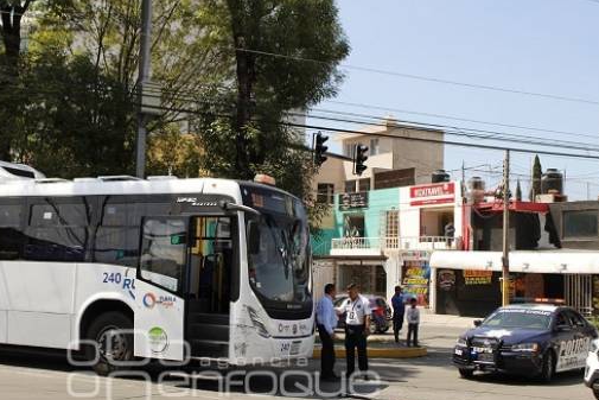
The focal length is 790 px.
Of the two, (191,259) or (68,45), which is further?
(68,45)

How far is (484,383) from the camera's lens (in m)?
14.6

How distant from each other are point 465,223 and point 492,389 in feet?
105

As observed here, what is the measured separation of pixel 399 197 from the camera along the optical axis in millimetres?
49401

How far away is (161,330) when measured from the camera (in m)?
13.1

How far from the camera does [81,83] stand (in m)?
19.9

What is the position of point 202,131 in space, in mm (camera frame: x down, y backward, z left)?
(-1901, -21885, 2688)

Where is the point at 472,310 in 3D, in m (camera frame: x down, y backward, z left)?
(6.13, -44.56, -9.63)

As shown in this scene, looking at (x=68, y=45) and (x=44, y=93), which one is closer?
(x=44, y=93)

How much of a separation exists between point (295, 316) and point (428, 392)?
251 cm

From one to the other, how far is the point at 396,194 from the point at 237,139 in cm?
2927

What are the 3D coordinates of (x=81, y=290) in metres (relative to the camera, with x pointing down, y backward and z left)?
(1.60, -14.04, 3.87)

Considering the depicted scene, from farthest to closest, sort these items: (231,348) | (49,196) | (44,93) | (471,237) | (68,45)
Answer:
(471,237) > (68,45) > (44,93) > (49,196) > (231,348)

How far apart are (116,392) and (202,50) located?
15.5 metres

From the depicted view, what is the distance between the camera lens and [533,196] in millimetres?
46433

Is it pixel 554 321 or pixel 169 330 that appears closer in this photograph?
pixel 169 330

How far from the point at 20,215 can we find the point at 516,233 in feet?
108

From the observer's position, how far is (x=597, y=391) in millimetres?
11513

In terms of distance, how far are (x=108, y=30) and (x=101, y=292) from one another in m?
13.4

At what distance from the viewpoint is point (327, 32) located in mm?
22426

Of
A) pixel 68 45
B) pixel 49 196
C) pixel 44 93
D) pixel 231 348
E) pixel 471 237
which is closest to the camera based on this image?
pixel 231 348

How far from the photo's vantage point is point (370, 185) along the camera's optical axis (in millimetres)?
55925

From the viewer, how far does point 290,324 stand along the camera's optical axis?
43.5 feet
